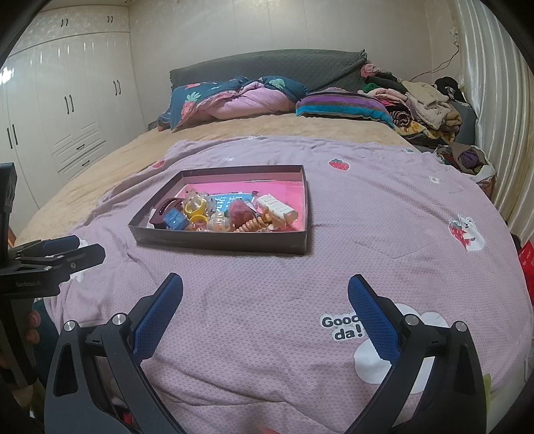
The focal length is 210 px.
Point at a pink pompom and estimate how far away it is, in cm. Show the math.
Position in the image: (240, 213)
Edge pixels: (232, 201), (245, 222)
Apparent span = √((245 - 232)² + (222 - 201)²) = 25 px
Actual span ≈ 3.8 cm
Depth = focal length × actual span / apparent span = 210 × 3.8 / 25 = 31.9 cm
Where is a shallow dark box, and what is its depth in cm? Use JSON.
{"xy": [292, 241], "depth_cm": 27.1}
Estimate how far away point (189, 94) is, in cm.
119.7
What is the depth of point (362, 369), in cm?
14.5
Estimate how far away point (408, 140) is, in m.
1.268
